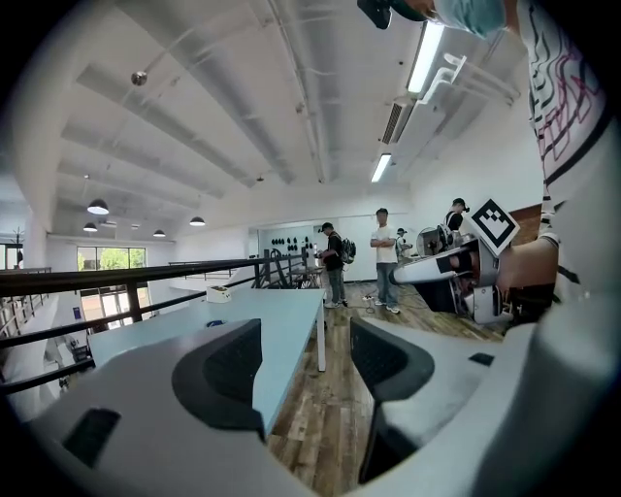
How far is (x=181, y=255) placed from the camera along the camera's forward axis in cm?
552.2

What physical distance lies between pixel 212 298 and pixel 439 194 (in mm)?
4843

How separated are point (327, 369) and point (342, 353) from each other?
11.02 inches

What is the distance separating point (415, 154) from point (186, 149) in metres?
5.779

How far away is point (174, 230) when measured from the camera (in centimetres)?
556.7

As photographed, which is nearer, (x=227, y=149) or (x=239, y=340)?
(x=239, y=340)

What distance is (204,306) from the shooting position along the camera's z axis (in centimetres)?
78.5

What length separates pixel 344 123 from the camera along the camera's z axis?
8.200 ft

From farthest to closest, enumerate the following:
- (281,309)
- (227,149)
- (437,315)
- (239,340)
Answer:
(227,149), (437,315), (281,309), (239,340)

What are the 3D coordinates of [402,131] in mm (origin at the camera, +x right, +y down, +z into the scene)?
(1511, -1930, 1797)

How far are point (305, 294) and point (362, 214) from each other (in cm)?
436.1

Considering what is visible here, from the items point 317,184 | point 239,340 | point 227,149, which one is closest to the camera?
point 239,340

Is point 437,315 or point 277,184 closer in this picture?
point 437,315

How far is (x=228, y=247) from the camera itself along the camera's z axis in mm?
5274

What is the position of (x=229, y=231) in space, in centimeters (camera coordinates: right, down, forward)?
(-316.7, -67.2, 532.1)

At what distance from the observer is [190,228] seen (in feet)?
18.073

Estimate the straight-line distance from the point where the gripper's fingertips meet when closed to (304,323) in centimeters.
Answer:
53.9

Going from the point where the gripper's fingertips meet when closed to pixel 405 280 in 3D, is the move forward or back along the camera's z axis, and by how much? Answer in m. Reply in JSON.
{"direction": "forward", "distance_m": 0.059}

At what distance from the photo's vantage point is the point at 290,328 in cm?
54.1

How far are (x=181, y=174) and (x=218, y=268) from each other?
15.271ft

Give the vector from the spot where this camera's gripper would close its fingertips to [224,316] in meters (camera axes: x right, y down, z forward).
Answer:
(-0.447, 0.298, 0.542)

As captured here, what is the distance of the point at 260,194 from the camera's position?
530.5 cm

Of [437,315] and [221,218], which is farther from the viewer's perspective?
[221,218]

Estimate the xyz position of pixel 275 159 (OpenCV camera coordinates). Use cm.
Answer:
(-100.8, -255.8, 378.2)

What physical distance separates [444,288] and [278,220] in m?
5.296

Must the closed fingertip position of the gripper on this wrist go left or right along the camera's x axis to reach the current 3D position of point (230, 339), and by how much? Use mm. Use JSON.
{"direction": "left", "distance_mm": 46}

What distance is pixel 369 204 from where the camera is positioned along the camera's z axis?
468.9 cm
